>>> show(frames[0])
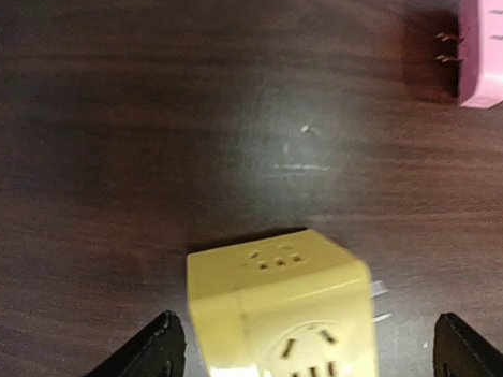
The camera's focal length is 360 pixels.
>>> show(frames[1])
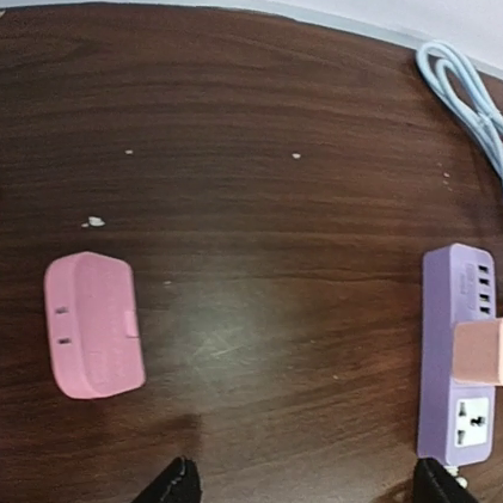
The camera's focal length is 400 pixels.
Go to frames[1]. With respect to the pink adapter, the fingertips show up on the right side of the frame.
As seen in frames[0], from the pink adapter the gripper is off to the left.
